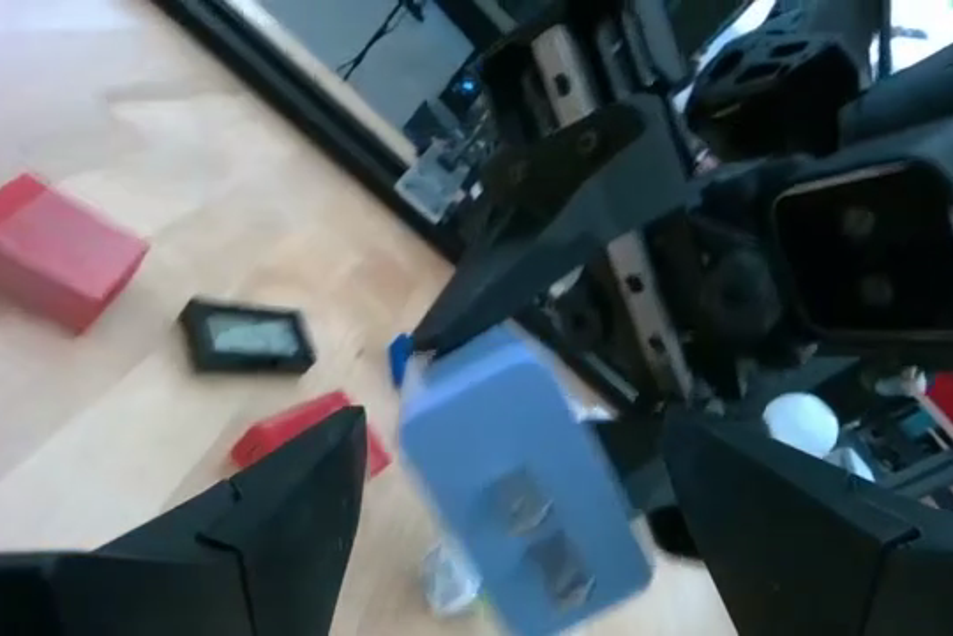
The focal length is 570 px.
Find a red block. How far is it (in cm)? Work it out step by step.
Pixel: (43, 253)
Endpoints: (14, 302), (70, 196)
Size in the image = sqrt((70 - 14)^2 + (302 - 196)^2) = 120 px
True size ≈ 5.1 cm
Distance = focal length * true size / size in the image = 570 * 5.1 / 120 = 24.2 cm
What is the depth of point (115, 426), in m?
0.23
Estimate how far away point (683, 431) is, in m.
0.10
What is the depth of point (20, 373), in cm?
21.3
